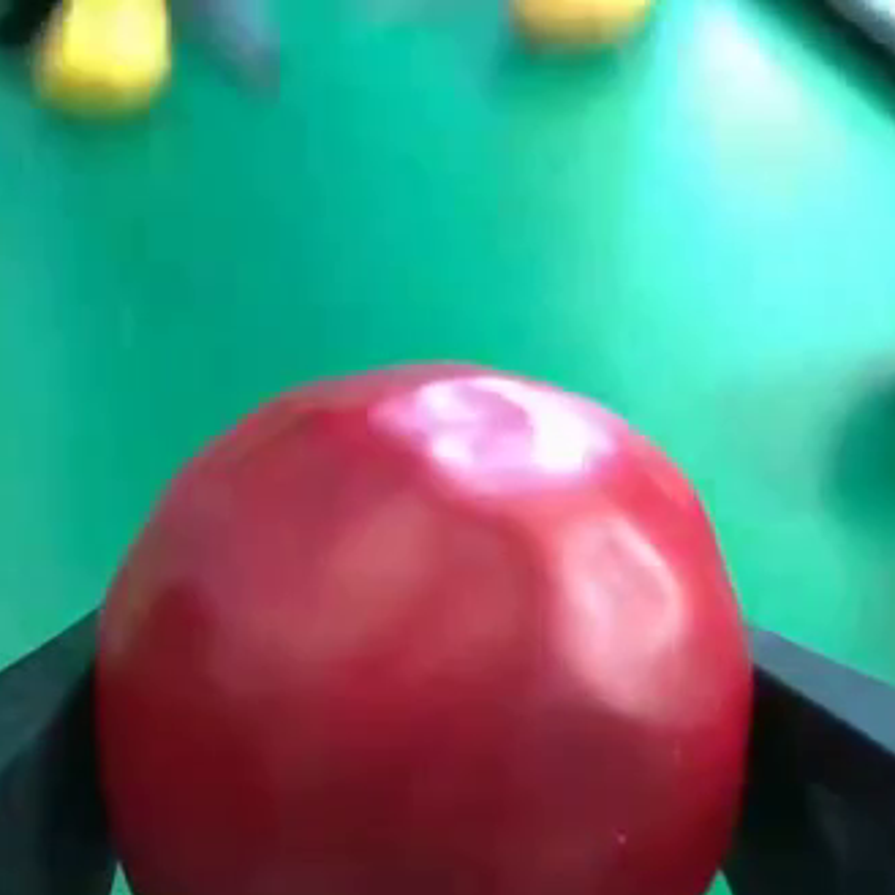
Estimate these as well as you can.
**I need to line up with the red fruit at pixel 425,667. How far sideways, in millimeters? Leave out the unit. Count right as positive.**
-4

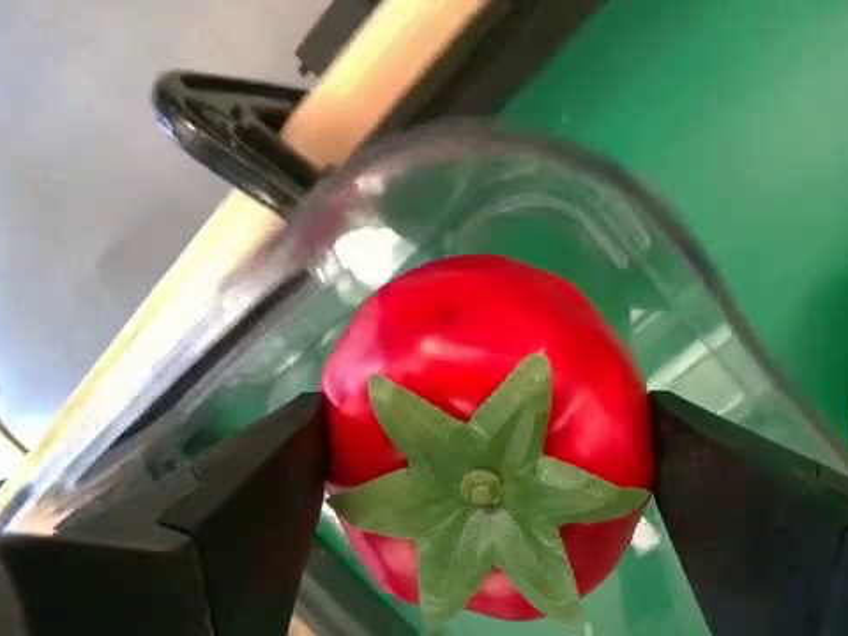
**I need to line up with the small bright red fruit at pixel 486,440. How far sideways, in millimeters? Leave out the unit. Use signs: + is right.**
-3

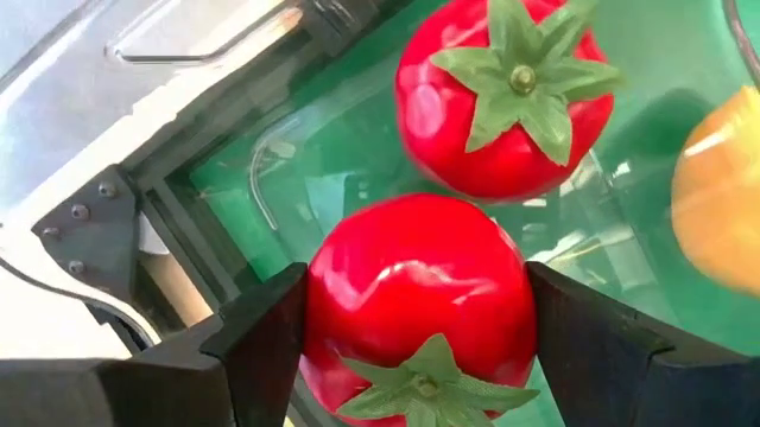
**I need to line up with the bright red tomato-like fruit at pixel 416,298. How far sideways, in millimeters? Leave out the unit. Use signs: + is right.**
-3

